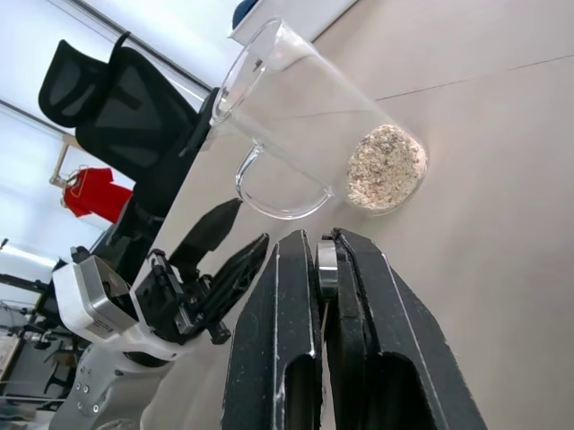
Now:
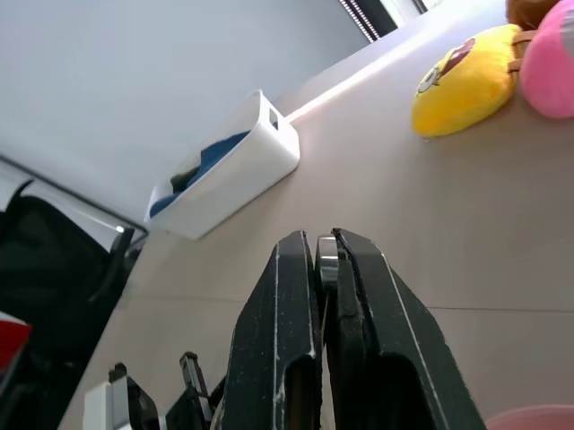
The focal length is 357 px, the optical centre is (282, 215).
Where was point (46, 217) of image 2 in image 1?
[142, 73]
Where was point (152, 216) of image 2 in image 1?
[236, 25]
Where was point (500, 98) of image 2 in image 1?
out of view
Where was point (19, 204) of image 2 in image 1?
[118, 57]
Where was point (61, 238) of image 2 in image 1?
[156, 97]
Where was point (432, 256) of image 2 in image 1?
out of view
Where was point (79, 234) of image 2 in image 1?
[172, 93]
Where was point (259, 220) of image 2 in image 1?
[361, 18]
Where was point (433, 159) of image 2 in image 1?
out of view
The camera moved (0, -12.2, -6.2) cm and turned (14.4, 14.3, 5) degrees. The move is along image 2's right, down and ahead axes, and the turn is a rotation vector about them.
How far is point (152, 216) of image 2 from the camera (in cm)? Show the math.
Match in image 1: (236, 25)
Lens distortion: small
Without the rotation = (236, 25) rotated by (-14.4, -14.3, -5) degrees = (137, 128)
Shift in y = 128 - 216 = -88 px
Pixels from centre = 128 - 215 = -87 px
Depth = (focal length * move down - pixels from centre * move ahead) / shift = (357 * (-12.2) - (-87) * (-6.2)) / (-88) = (-4355.4 - 539.4) / (-88) = -4894.8 / (-88) = 55.6 cm
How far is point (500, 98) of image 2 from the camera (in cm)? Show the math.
Match in image 1: out of view, so can't triangulate
Depth by eye ~ 27.6 cm
